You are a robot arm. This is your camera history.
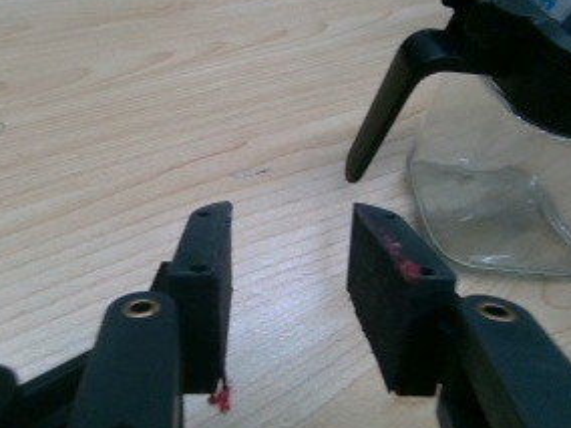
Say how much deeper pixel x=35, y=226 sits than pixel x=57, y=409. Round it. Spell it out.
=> Ten centimetres.
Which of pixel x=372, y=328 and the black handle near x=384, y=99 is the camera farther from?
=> The black handle near x=384, y=99.
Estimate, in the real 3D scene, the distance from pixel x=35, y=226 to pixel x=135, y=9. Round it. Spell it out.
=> Twenty centimetres.
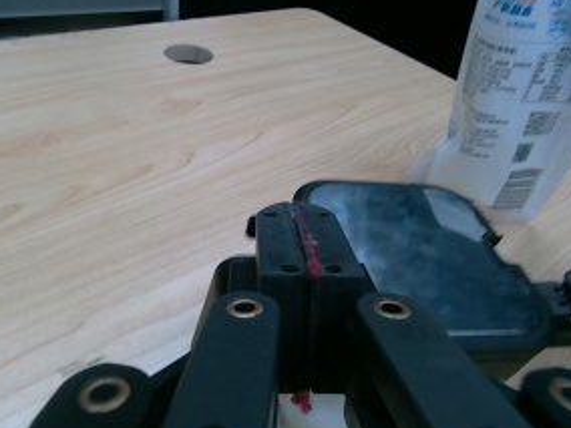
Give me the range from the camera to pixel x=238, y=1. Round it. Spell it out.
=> One hundred forty-nine centimetres.
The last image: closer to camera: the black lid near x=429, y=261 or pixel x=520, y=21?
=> The black lid near x=429, y=261.
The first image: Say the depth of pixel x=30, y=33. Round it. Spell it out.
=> Twenty-five centimetres.
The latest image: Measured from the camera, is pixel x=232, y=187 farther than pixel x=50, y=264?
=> Yes.
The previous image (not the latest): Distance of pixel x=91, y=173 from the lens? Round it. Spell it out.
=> Eighteen centimetres.
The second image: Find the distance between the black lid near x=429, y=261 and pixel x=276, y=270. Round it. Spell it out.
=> Eight centimetres.
